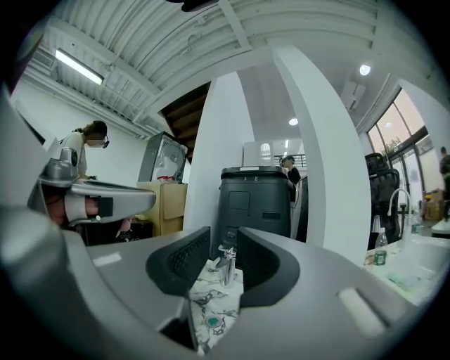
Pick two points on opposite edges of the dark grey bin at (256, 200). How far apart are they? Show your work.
Actual span ≈ 52.6 cm
Edge pixels: (217, 211), (290, 209)
Apparent span = √((290 - 217)² + (211 - 209)²) = 73 px
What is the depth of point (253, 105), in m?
3.866
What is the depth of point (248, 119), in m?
2.473
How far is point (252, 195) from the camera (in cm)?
70.3
